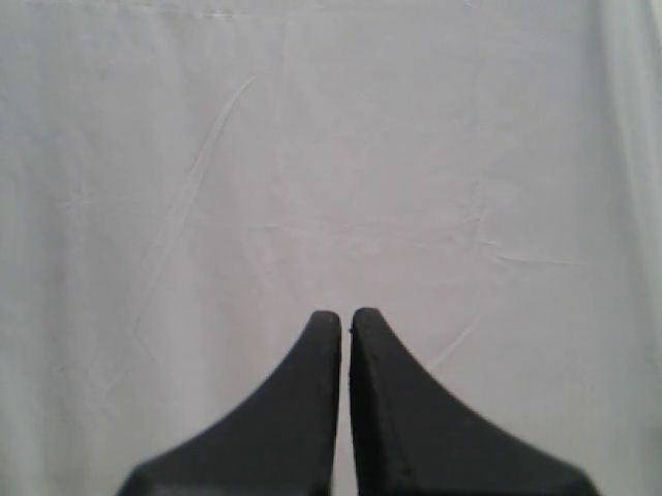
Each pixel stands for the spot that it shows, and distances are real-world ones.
Distance of the spot at [625, 427] relative to the spot at [168, 26]? Roughly is fine.
36 inches

Is the spot at [537, 161] or is the spot at [386, 402] the farther one from the camera?
the spot at [537, 161]

what depth is the spot at [168, 26] at
Roughly is fine.
33 inches

